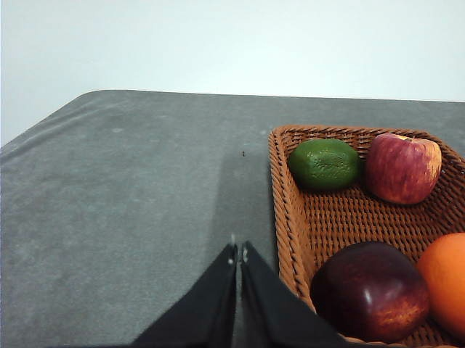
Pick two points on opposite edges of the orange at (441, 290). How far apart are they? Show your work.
True size ≈ 5.8 cm
Edge pixels: (441, 237), (441, 323)
Size in the image = 323 − 237 = 86 px
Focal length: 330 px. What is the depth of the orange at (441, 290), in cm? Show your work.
Depth = focal length × true size / size in the image = 330 × 5.8 / 86 = 22.3 cm
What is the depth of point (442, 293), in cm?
20.6
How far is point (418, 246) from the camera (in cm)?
30.2
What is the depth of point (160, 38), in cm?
67.9
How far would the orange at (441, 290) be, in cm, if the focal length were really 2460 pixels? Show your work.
Depth = focal length × true size / size in the image = 2460 × 5.8 / 86 = 165.9 cm
